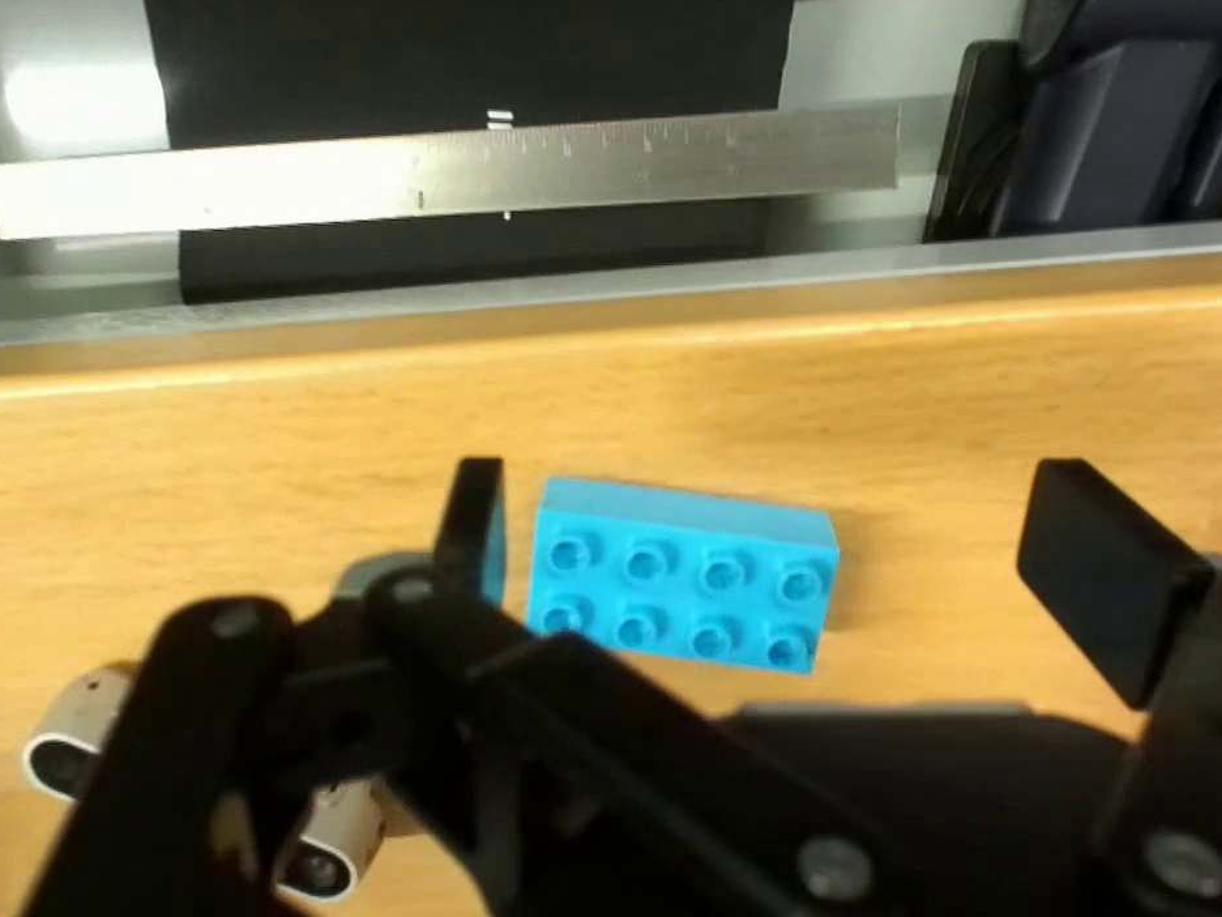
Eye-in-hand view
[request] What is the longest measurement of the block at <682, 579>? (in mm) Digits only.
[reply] 65
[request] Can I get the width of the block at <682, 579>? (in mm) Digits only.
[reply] 38
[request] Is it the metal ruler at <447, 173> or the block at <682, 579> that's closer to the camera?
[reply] block
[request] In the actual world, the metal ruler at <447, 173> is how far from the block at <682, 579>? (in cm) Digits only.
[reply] 16.7
